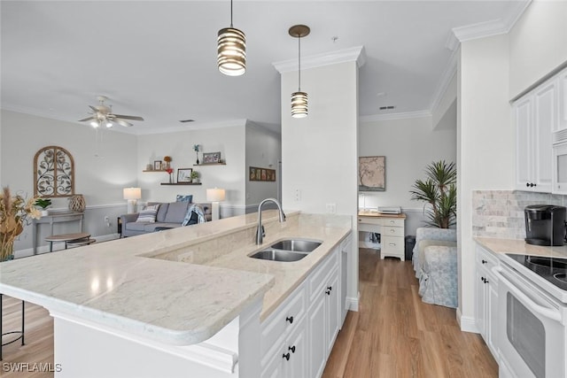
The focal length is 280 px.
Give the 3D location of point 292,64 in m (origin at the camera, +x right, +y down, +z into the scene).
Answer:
(0.11, -1.42, 3.18)

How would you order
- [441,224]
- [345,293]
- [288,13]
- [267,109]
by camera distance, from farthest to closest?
[267,109]
[441,224]
[345,293]
[288,13]

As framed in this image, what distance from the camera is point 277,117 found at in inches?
230

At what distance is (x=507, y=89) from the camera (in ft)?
7.98

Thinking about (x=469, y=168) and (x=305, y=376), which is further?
(x=469, y=168)

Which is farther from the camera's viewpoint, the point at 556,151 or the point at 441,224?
the point at 441,224

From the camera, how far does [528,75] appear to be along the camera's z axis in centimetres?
209

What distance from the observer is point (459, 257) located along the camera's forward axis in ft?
8.63

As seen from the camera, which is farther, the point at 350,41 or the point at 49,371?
the point at 350,41

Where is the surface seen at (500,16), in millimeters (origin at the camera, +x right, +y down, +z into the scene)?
(1809, -1437, 2326)

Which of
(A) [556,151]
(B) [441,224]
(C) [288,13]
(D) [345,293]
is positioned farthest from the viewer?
(B) [441,224]

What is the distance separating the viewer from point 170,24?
8.13 ft

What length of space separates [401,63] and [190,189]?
537 centimetres

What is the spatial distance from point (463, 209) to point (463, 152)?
517 mm

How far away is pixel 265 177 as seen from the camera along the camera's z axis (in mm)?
7242

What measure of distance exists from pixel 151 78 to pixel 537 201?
4440 millimetres

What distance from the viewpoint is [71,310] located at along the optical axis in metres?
0.71

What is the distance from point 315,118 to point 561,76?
1.95m

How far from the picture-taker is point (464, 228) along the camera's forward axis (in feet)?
8.40

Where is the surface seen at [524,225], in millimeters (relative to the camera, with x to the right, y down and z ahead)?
(2036, 307, 2367)

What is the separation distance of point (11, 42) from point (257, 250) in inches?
128

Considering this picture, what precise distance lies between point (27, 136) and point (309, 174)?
560cm

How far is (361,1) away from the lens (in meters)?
2.15
